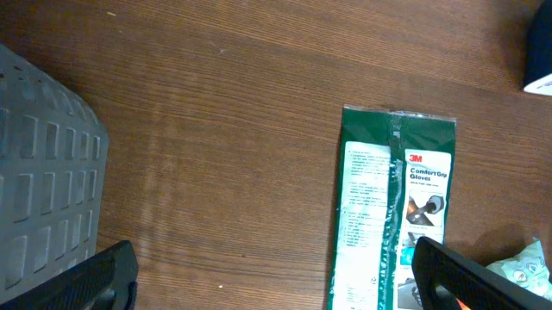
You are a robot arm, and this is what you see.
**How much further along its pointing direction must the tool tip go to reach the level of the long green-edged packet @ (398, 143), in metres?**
0.229 metres

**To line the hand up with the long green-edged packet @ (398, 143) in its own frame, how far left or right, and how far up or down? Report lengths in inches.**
5.6 inches right, 2.3 inches down

